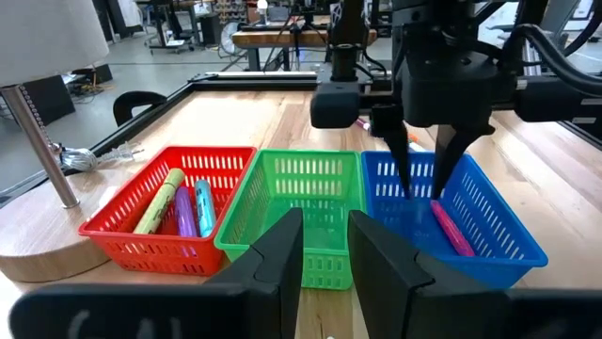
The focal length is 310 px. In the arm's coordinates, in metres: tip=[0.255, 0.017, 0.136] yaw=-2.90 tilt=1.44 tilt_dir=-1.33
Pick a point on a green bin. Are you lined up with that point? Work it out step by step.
Green bin: pixel (301, 188)
Spot straight below the gripper: below the image
Offset right in the image ~ -0.017 m
Offset up in the image ~ 0.222 m
Image right, in the arm's axes = (cos(yaw), sin(yaw)) = (cos(-2.90), sin(-2.90)) = (-0.971, -0.239)
Image up, in the arm's axes = (-sin(yaw), cos(yaw)) = (0.239, -0.971)
Move = offset right * image right + offset up * image up = -0.017 * (-0.971, -0.239) + 0.222 * (0.239, -0.971) = (0.070, -0.211) m
New position = tip + move = (0.255, 0.017) + (0.070, -0.211) = (0.325, -0.194) m
Length of the move = sqrt(0.070**2 + (-0.211)**2) = 0.222 m
Lined up (within 0.02 m)? 0.222 >= 0.02, so no
